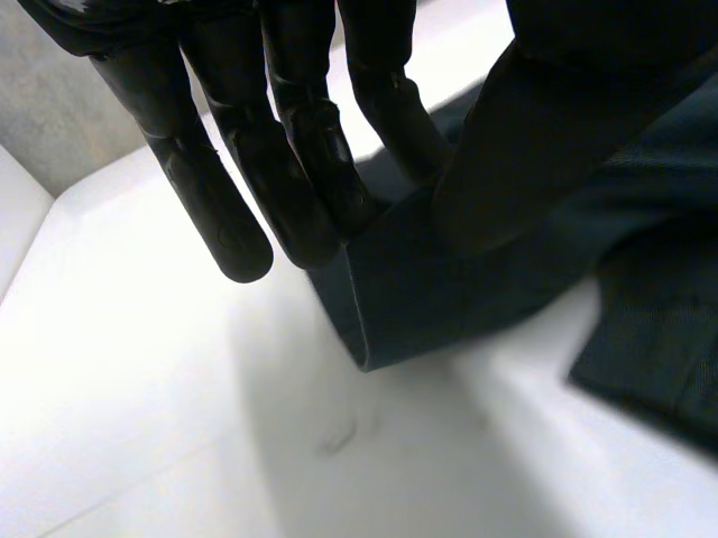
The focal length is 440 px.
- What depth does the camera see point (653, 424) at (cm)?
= 13.6
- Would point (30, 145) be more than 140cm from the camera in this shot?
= Nope
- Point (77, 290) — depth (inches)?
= 14.1
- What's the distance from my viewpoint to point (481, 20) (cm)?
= 48.6
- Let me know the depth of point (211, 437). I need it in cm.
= 19.5
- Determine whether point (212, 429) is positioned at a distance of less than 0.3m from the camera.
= Yep
